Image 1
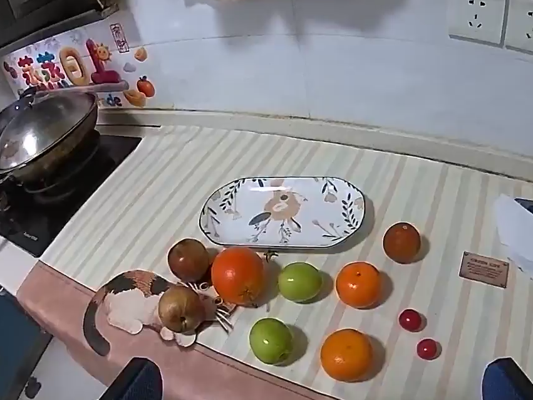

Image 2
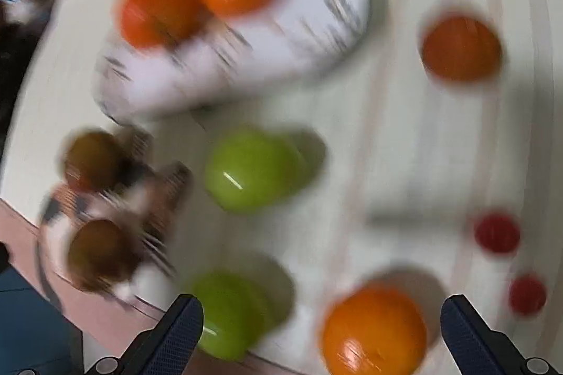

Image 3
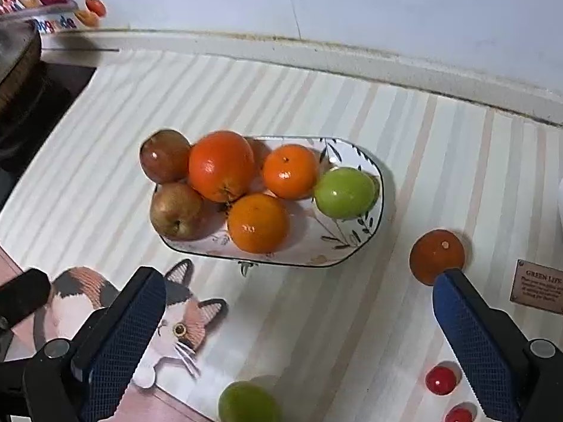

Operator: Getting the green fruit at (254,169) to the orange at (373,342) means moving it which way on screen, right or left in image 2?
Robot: right
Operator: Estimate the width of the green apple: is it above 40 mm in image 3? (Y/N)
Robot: Y
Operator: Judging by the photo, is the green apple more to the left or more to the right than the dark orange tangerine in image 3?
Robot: left
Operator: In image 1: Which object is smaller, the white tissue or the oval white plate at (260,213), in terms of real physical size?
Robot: the white tissue
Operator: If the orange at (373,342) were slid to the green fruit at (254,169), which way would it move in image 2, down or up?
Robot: up
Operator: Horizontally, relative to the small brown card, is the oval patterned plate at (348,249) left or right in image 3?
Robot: left
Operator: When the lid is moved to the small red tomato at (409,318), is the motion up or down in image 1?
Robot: down
